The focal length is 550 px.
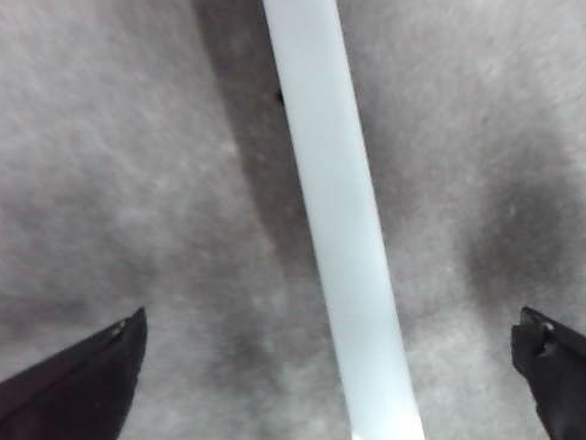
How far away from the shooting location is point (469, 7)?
0.543ft

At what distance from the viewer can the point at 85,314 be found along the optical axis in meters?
0.158

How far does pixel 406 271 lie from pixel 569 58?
83 millimetres

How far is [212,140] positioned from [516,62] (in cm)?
9.5

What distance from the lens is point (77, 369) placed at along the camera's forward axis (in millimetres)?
104

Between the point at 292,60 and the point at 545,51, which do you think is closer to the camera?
the point at 292,60

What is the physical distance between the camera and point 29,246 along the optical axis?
6.31 inches

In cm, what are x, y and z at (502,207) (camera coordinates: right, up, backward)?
(6.2, 0.4, -15.9)

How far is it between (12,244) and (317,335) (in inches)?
3.52

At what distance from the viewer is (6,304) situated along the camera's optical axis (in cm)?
15.9

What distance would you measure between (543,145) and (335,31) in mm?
71

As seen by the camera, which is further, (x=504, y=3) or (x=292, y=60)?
(x=504, y=3)

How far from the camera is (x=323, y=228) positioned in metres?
0.143

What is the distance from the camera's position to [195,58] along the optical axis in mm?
165

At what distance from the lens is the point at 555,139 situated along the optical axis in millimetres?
161

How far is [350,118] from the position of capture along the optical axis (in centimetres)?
14.3

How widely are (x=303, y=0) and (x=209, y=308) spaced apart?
8.7 centimetres

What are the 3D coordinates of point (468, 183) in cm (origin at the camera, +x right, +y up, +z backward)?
(5.2, 1.1, -16.0)

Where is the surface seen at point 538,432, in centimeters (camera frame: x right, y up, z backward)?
(7.0, -6.0, -15.2)
